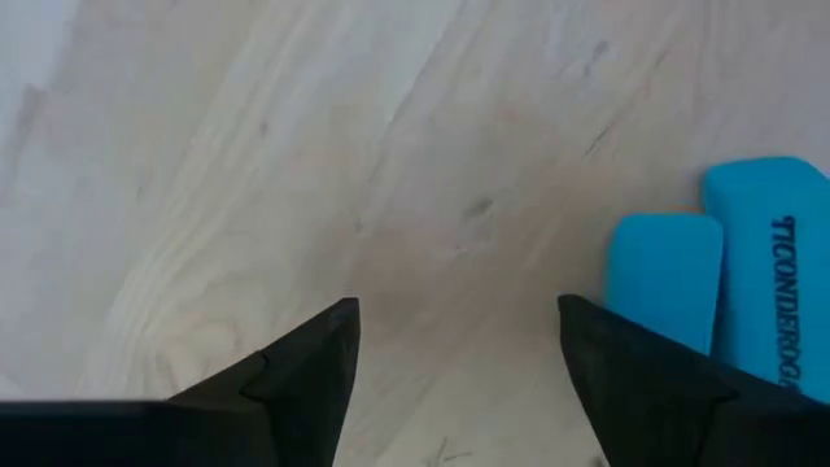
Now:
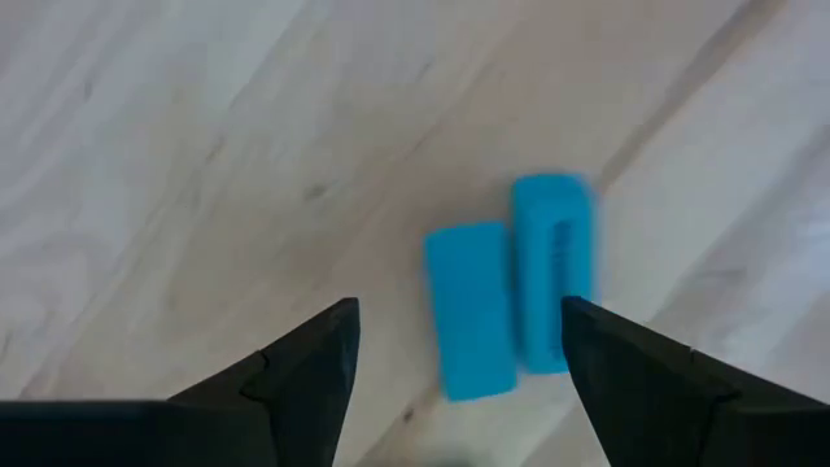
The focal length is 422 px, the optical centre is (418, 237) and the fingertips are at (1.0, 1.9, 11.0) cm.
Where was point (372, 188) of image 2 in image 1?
[543, 195]
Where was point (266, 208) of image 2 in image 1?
[429, 228]
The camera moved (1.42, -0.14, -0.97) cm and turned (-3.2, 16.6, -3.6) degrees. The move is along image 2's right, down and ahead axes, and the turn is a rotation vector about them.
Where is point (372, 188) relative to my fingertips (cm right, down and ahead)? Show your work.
Same point in image 1: (543, 195)
Lens distortion: small
With the camera's turn undone = (543, 195) rotated by (3.2, -16.6, 3.6) degrees = (421, 177)
Shift in x = 421 - 372 = 49 px
Pixels from centre = 421 - 418 = 3 px
Depth = (focal length * move right - pixels from centre * move ahead) / shift = (422 * 1.42 - 3 * (-0.97)) / 49 = (599.24 - (-2.91)) / 49 = 602.15 / 49 = 12.3 cm
Right of the camera = (x - centre x) * depth / focal length = (372 - 418) * 12.3 / 422 = -1.3 cm
Down from the camera = (y - centre y) * depth / focal length = (188 - 237) * 12.3 / 422 = -1.4 cm
Offset = (right, down, depth) - fingertips = (-1.3, -1.4, 12.3) - (1.0, 1.9, 11.0) = (-2.3, -3.3, 1.3) cm
Between the fingers? no
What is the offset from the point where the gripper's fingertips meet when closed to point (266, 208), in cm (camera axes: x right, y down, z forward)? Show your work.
Same point in image 1: (429, 228)
Lens distortion: small
With the camera's turn undone = (429, 228) rotated by (3.2, -16.6, 3.6) degrees = (305, 200)
Shift in x = 305 - 266 = 39 px
Pixels from centre = 305 - 418 = -113 px
Depth = (focal length * move right - pixels from centre * move ahead) / shift = (422 * 1.42 - (-113) * (-0.97)) / 39 = (599.24 - 109.61) / 39 = 489.63 / 39 = 12.6 cm
Right of the camera = (x - centre x) * depth / focal length = (266 - 418) * 12.6 / 422 = -4.5 cm
Down from the camera = (y - centre y) * depth / focal length = (208 - 237) * 12.6 / 422 = -0.9 cm
Offset = (right, down, depth) - fingertips = (-4.5, -0.9, 12.6) - (1.0, 1.9, 11.0) = (-5.5, -2.8, 1.6) cm
Between the fingers? no
